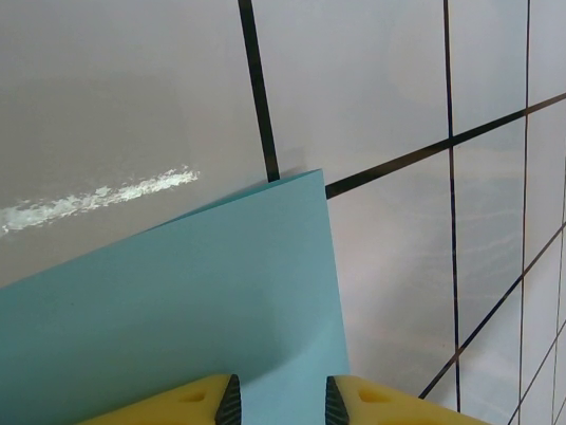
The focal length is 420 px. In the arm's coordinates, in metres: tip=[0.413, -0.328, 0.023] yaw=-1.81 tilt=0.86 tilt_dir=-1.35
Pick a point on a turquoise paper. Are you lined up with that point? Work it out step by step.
Turquoise paper: pixel (226, 289)
Where the gripper would land if lowered vertically: (248, 377)
Gap right in the picture ≈ -0.007 m
Gap up in the picture ≈ 0.023 m
Picture right, in the arm's axes = (cos(yaw), sin(yaw)) = (cos(-1.81), sin(-1.81)) = (-0.237, -0.972)
Picture up, in the arm's axes = (-sin(yaw), cos(yaw)) = (0.972, -0.237)
Move = gap right * picture right + gap up * picture up = -0.007 * (-0.237, -0.972) + 0.023 * (0.972, -0.237) = (0.024, 0.001) m
New position = tip + move = (0.413, -0.328) + (0.024, 0.001) = (0.437, -0.327) m
Distance to move = sqrt(0.024^2 + 0.001^2) = 0.024 m
Lined up (within 0.02 m)? 0.024 >= 0.02, so no
